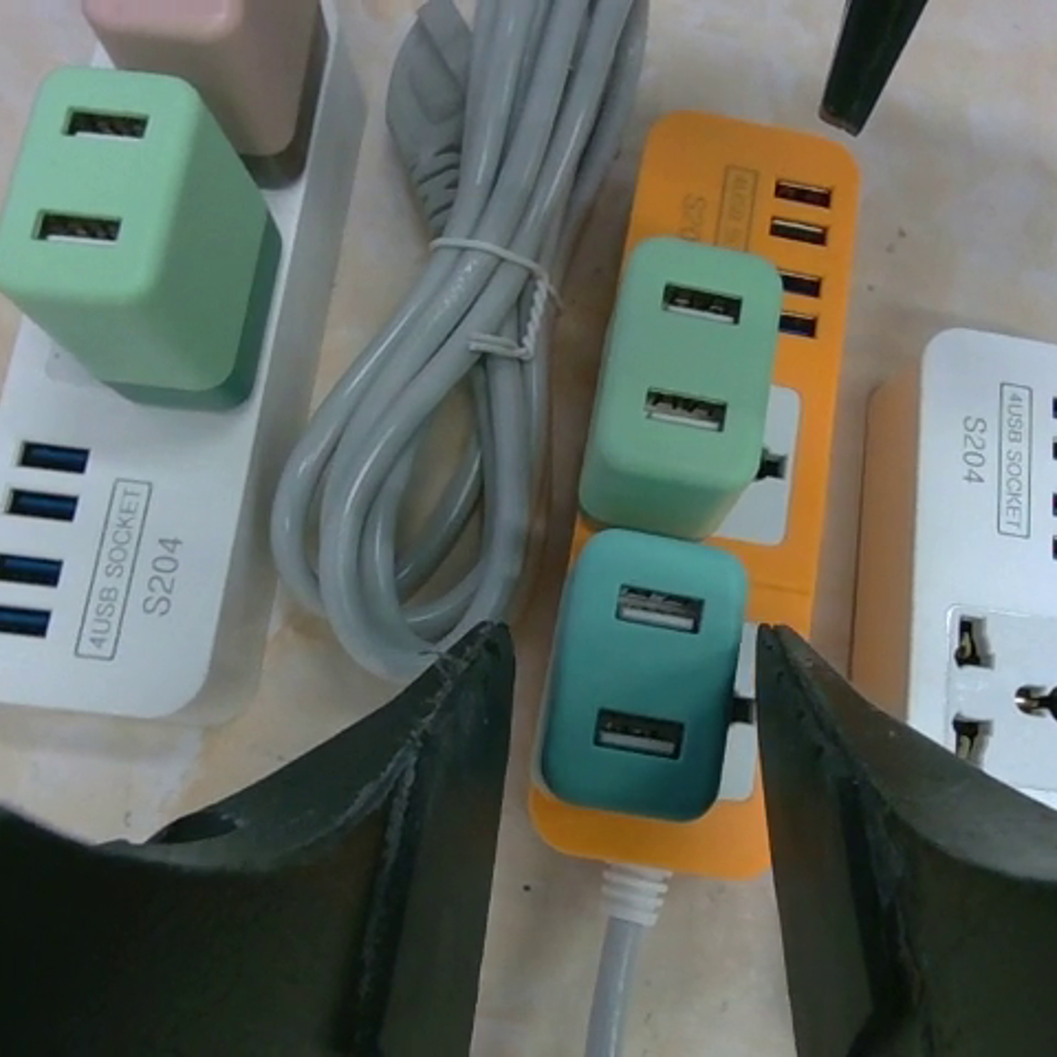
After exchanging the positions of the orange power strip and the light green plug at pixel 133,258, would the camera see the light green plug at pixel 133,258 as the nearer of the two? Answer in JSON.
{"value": "no"}
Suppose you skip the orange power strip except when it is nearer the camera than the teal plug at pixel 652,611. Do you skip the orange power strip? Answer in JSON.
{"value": "yes"}
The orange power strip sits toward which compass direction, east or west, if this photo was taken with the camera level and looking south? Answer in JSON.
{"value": "west"}
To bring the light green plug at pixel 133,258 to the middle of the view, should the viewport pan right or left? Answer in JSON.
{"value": "left"}
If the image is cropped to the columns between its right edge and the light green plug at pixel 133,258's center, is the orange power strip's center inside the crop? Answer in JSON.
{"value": "yes"}
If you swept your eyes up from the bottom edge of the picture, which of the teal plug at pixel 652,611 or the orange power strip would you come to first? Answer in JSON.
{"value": "the teal plug"}
